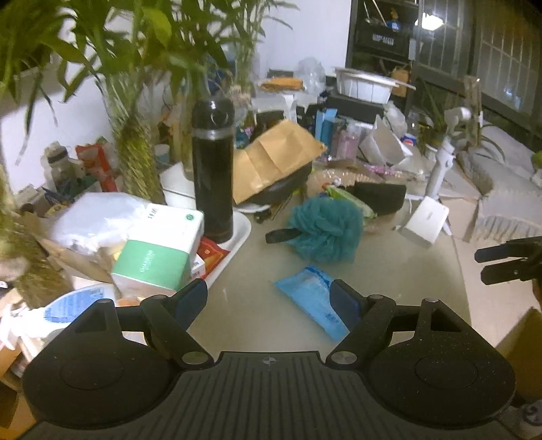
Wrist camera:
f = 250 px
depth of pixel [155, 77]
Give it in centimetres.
Roughly 31.7 centimetres.
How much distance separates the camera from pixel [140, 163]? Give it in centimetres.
It's about 37.9 centimetres away.
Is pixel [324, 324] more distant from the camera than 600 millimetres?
nope
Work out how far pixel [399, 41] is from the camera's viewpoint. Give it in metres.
0.912 metres from the camera.
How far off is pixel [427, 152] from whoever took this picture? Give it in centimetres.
About 141.1 centimetres.
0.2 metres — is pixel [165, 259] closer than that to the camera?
nope
